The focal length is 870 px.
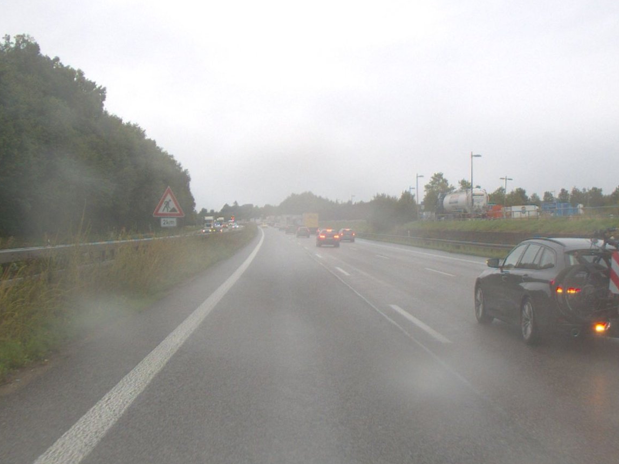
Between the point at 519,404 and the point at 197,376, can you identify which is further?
the point at 197,376

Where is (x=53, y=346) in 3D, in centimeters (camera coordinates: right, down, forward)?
(-323, 138, 1097)

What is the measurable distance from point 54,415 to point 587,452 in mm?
4206

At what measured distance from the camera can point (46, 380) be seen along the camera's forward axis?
8754 mm

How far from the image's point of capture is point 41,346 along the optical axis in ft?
34.5

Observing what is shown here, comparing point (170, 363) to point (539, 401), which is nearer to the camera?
point (539, 401)

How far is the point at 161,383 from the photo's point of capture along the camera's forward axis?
8.64 metres

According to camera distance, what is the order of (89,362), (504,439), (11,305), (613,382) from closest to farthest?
1. (504,439)
2. (613,382)
3. (89,362)
4. (11,305)

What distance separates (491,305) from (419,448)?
27.5 feet

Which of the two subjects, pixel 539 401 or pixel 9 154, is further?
pixel 9 154

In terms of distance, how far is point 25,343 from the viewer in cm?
1025

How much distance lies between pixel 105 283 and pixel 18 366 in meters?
6.39

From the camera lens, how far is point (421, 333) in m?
13.1

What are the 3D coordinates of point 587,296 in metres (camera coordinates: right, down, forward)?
(3.26, 0.72, 10.23)

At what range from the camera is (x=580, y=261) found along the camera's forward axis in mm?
10033

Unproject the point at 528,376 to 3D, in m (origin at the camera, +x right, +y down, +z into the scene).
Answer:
(2.35, 1.48, 9.40)

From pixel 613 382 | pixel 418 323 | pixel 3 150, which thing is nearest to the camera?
pixel 613 382

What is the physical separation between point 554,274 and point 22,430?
6.29 meters

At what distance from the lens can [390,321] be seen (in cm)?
1479

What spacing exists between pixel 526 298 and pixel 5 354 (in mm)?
6002

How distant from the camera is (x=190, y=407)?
24.5 ft

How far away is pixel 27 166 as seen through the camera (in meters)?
79.5

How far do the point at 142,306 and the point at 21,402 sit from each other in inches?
347
